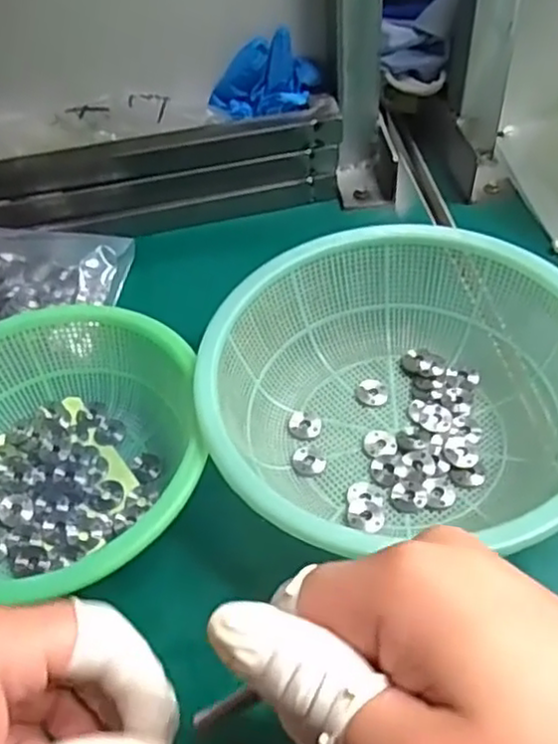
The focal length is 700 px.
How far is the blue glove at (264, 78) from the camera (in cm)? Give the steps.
Opposite edges: (209, 104), (291, 41)
True size ≈ 7.0 cm
Size in the image = √((291 - 209)² + (104 - 41)²) = 103 px
Depth = focal length · true size / size in the image = 700 · 7.0 / 103 = 47.6 cm
